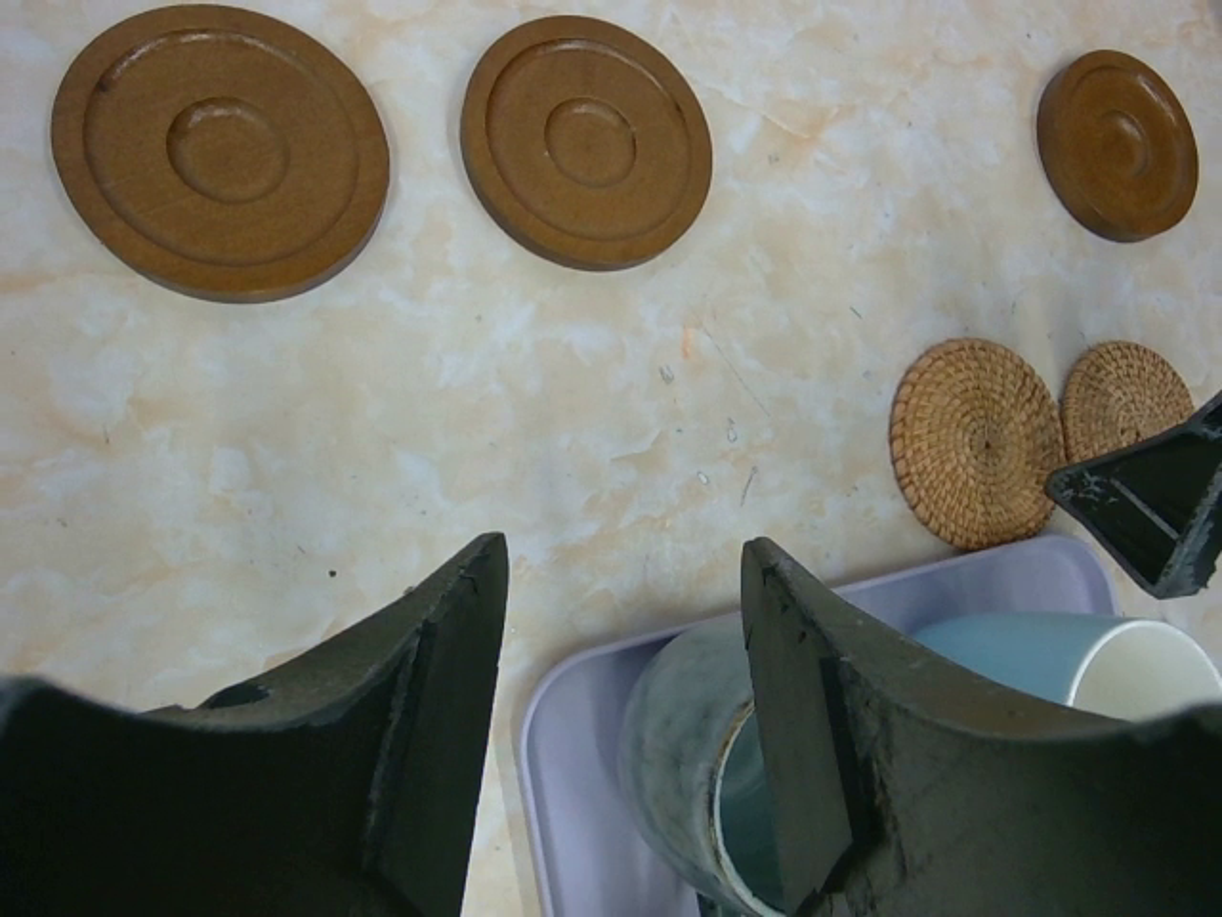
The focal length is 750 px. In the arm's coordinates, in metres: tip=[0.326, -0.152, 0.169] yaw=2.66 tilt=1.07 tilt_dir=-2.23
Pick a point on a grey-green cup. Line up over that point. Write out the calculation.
Grey-green cup: pixel (688, 765)
Where the gripper would land: (513, 574)
Error right in the image ≈ 0.042 m
Error up in the image ≈ -0.059 m
Image right, in the arm's axes = (cos(yaw), sin(yaw)) = (cos(2.66), sin(2.66)) = (-0.886, 0.463)
Image up, in the arm's axes = (-sin(yaw), cos(yaw)) = (-0.463, -0.886)
Move = error right * image right + error up * image up = 0.042 * (-0.886, 0.463) + (-0.059) * (-0.463, -0.886) = (-0.010, 0.072) m
New position = tip + move = (0.326, -0.152) + (-0.010, 0.072) = (0.316, -0.080) m
Distance to move = sqrt((-0.010)^2 + 0.072^2) = 0.073 m
Lined up already (within 0.02 m)? 0.073 >= 0.02, so no
